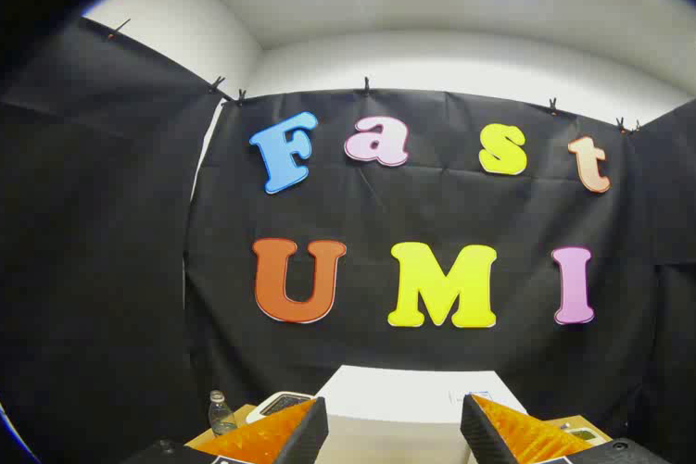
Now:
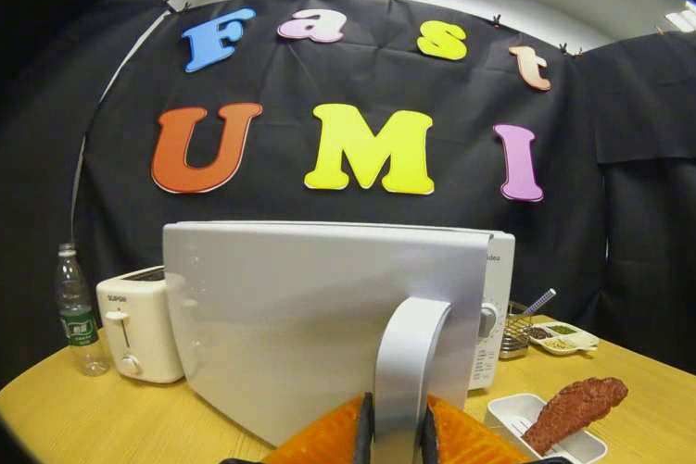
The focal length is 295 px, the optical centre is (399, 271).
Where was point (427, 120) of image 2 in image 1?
[491, 254]
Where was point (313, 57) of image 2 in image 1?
[383, 185]
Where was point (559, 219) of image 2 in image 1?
[611, 327]
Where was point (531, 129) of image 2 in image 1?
[588, 246]
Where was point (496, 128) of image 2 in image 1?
[554, 253]
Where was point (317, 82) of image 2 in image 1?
[390, 216]
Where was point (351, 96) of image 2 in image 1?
[423, 232]
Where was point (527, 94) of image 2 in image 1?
[586, 200]
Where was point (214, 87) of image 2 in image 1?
[297, 216]
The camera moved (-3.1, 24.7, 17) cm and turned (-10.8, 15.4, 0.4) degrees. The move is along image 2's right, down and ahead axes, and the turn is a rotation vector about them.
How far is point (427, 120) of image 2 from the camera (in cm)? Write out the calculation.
Match in image 1: (491, 254)
Lens distortion: too large to triangulate
Estimated depth ~ 74.5 cm
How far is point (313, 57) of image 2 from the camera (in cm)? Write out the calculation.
Match in image 1: (383, 185)
Lens distortion: too large to triangulate
Estimated depth ~ 62.5 cm
